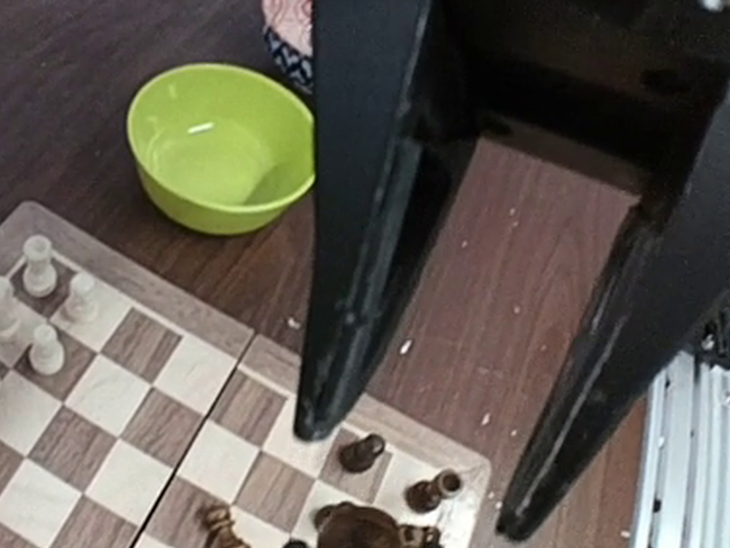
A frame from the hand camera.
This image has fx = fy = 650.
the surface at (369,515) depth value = 11.0 cm
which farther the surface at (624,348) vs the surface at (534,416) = The surface at (534,416)
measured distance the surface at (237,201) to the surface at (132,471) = 18.0 cm
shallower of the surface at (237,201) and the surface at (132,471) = The surface at (132,471)
